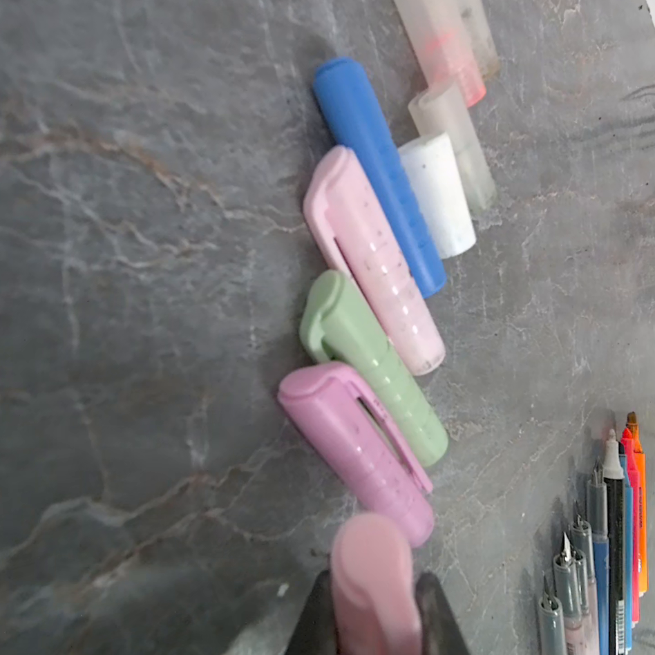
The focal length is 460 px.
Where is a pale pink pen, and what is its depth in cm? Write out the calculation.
Location: (378, 621)
Edge pixels: (338, 636), (421, 625)
Size in the image = sqrt((421 - 338)^2 + (636 - 625)^2) = 84 px
True size: about 1.4 cm
Distance = focal length * true size / size in the image = 460 * 1.4 / 84 = 7.7 cm
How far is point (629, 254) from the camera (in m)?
0.351
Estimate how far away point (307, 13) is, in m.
0.104
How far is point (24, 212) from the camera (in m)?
0.064
